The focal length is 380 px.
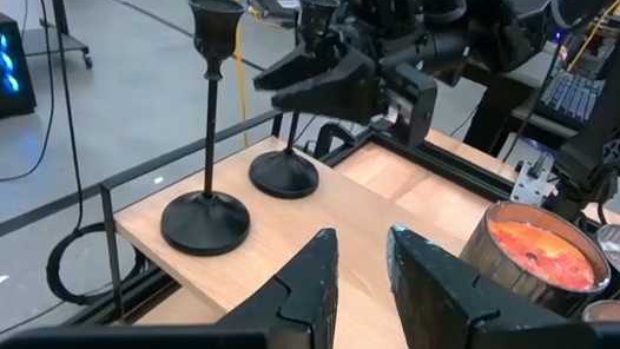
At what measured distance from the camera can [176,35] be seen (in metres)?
3.482

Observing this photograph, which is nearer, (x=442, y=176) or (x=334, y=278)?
(x=334, y=278)

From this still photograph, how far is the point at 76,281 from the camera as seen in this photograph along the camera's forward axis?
131.5 centimetres

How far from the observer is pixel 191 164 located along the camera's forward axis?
1997 mm

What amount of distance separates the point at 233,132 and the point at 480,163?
583 mm

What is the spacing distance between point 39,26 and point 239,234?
3.270 meters

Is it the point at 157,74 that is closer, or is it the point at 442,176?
the point at 442,176

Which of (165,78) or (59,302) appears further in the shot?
(165,78)

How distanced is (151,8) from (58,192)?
293.2 cm

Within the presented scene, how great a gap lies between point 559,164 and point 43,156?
209.4cm

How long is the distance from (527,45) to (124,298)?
0.458m

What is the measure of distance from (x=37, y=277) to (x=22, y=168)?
2.228ft

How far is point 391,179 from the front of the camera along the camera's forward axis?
2.210 feet

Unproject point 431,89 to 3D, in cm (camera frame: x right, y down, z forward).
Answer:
(8.2, -5.8, 25.4)

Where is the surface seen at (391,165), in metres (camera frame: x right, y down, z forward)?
(0.155, -0.017, 0.715)

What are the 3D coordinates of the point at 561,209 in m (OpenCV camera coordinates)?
(0.427, 0.059, 0.627)

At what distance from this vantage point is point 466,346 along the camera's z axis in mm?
60

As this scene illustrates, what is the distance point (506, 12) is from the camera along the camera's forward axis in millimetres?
322

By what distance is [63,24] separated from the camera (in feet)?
8.849

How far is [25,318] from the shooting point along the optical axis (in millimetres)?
1214

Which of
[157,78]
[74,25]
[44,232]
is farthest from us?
[74,25]

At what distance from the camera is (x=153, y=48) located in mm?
3137

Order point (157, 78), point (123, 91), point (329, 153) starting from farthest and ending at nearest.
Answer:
point (157, 78) > point (123, 91) > point (329, 153)
